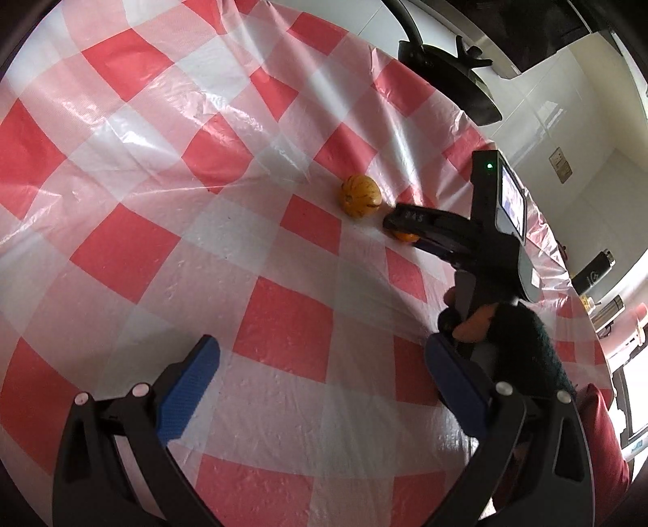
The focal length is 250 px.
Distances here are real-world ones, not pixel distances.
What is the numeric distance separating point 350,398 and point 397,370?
51mm

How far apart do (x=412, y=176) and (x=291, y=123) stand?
15.5 centimetres

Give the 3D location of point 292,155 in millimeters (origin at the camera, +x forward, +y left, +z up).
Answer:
(238, 32, 114)

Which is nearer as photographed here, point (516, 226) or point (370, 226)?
point (516, 226)

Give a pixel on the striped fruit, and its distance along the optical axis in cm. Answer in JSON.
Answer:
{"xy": [361, 196], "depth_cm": 24.2}

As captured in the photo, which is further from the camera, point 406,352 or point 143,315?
point 406,352

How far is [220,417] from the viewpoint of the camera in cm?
9.4

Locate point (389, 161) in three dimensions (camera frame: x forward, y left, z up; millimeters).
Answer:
(267, -78, 123)

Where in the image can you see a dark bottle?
(595, 268)

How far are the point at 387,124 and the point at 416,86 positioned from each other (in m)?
0.057

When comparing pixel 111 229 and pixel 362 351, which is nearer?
pixel 111 229

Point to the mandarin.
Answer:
[406, 237]

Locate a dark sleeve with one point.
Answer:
(523,333)

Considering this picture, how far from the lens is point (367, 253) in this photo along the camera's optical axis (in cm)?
24.1

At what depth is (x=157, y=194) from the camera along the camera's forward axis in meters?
0.144

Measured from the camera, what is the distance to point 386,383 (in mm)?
156

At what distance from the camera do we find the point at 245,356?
120 millimetres

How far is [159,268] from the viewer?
12.0 cm

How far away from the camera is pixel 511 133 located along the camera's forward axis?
4.996ft

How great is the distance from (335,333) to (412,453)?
105 millimetres

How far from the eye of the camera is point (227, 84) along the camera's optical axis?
14.9 cm
